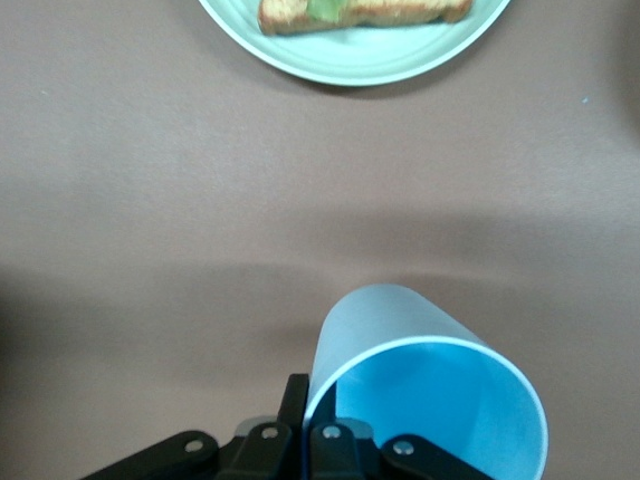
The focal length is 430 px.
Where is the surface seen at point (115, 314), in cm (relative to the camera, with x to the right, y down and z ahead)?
(-13.1, 4.8, 28.1)

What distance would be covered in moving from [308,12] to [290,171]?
8.7cm

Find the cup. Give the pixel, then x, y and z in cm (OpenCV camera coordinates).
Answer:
(424,397), at (4.8, 7.3, 19.5)

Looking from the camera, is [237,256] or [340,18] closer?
[340,18]

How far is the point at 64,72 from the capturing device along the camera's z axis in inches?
10.37

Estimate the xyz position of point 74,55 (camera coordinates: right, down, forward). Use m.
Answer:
(-0.144, -0.109, 0.262)

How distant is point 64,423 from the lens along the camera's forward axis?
291 mm

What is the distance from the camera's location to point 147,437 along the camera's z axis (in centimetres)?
29.1

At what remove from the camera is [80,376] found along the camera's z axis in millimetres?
287

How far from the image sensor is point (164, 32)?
0.852 feet

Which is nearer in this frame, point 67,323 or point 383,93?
point 383,93

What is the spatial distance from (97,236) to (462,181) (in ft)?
0.756

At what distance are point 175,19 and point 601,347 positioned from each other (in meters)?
0.339

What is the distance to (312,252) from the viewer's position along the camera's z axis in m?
0.274

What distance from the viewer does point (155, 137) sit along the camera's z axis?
26.7cm

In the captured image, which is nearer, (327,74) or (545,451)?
(545,451)

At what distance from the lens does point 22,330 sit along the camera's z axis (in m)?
0.284

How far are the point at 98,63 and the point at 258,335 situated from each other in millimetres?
191
